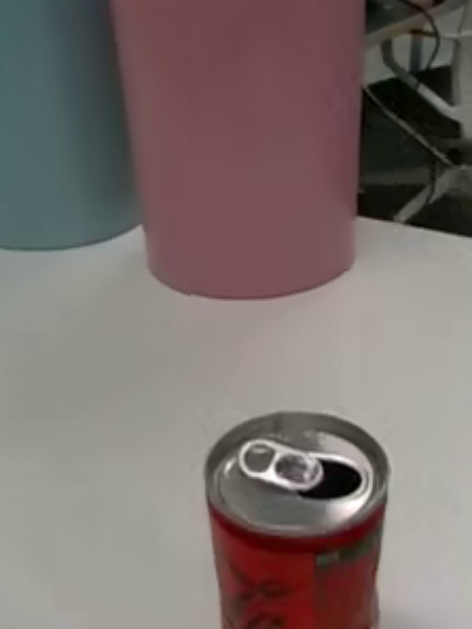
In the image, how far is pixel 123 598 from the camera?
32.5cm

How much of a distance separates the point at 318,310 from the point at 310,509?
1.026 ft

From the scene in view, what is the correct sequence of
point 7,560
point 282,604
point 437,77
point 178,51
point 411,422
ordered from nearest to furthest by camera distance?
1. point 282,604
2. point 7,560
3. point 411,422
4. point 178,51
5. point 437,77

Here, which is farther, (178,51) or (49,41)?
(49,41)

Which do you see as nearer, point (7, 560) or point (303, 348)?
point (7, 560)

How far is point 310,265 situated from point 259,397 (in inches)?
5.02

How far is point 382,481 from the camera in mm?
226

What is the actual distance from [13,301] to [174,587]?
282 millimetres

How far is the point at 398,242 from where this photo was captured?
608 mm

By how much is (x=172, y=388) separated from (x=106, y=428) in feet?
0.15

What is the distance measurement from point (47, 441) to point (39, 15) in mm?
288

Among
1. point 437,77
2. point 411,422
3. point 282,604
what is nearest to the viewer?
point 282,604

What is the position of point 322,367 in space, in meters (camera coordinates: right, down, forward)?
(0.049, 0.030, 0.466)

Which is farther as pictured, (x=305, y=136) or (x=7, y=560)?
(x=305, y=136)

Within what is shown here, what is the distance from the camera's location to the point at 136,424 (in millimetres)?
428

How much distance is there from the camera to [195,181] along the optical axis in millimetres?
508

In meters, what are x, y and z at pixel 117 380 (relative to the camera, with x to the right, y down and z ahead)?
(-0.065, 0.037, 0.466)

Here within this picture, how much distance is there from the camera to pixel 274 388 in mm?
449

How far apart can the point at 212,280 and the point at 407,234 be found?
17.1 cm

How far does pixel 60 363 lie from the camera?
484 millimetres

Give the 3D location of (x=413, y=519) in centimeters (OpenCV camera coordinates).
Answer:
(7.7, 8.9, 35.4)

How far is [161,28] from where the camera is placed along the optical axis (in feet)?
1.54

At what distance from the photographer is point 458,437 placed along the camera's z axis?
0.40m
